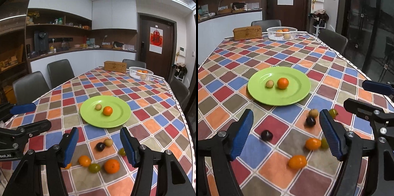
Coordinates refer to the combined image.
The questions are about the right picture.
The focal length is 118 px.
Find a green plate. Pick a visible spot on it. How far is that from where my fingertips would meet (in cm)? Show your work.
Where the fingertips would meet: pixel (286, 111), depth ≈ 13.1 cm
Green plate: pixel (259, 90), depth ≈ 38.8 cm
Ahead = object depth - fingertip depth = 38.8 - 13.1 = 25.7 cm
Right of the fingertips ≈ -9.1 cm
Down from the fingertips ≈ -0.2 cm
Total distance = sqrt(ahead^2 + right^2 + down^2) = sqrt(25.7^2 + (-9.1)^2 + (-0.2)^2) = 27.3 cm
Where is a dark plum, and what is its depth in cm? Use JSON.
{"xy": [267, 135], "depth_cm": 24.7}
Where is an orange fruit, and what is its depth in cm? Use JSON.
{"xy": [297, 161], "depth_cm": 19.1}
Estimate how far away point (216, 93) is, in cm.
37.9
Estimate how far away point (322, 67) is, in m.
0.559
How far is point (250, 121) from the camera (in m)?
0.110
